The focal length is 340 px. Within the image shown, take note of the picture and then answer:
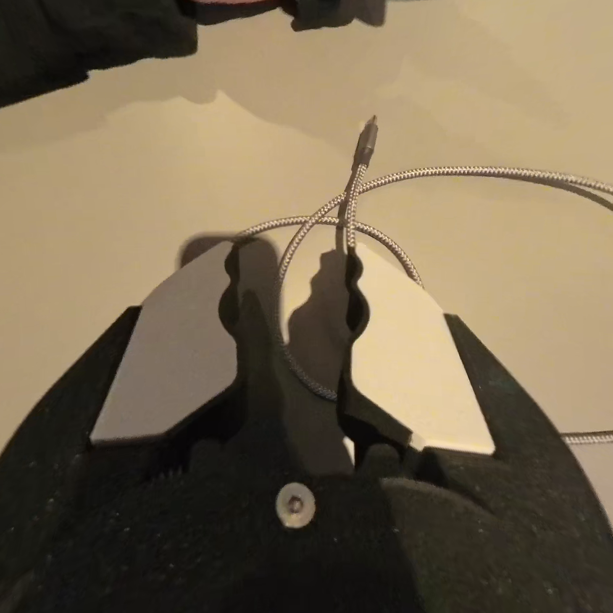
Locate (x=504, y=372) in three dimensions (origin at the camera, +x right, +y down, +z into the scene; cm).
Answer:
(4.2, 1.3, 7.8)

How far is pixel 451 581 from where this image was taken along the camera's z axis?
0.05 meters

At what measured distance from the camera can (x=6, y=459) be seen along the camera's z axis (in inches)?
2.31

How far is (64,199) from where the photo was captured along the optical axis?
0.16 m

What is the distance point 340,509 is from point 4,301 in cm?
18.4

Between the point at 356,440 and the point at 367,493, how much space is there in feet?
0.09

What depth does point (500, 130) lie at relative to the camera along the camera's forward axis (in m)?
0.17

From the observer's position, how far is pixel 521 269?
172 millimetres

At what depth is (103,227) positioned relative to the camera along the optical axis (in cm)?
16.0

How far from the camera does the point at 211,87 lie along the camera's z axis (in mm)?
166

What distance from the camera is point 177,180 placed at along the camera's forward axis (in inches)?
6.42

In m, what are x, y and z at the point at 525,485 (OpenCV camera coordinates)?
(0.035, 0.028, 0.060)

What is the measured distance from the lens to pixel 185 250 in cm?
16.2

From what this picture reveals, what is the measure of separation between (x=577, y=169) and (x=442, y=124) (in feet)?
0.24

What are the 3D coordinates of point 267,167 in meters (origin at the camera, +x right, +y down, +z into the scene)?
(-0.021, -0.073, 0.166)

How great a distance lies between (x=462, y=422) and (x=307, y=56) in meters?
0.19

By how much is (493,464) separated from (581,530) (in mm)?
13
